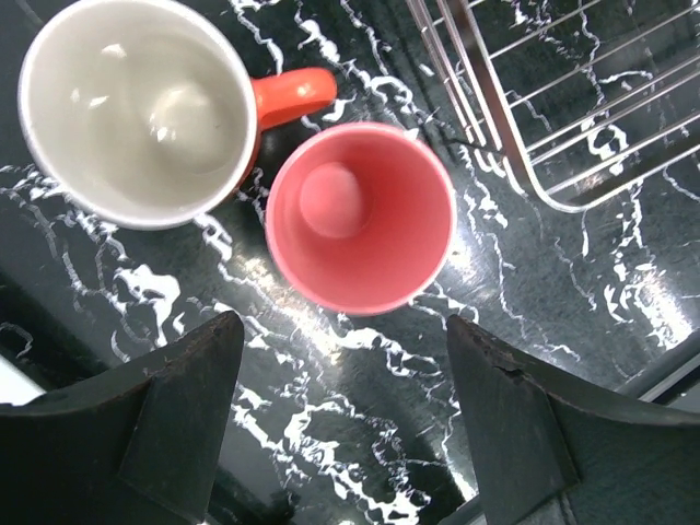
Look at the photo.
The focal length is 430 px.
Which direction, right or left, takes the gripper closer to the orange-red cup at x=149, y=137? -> left
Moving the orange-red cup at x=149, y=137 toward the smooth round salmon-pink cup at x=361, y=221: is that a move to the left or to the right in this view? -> right
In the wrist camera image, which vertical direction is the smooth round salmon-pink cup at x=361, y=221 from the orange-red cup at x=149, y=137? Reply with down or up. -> down
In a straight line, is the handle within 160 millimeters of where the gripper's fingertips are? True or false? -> true
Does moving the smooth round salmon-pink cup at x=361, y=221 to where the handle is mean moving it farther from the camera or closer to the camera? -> closer
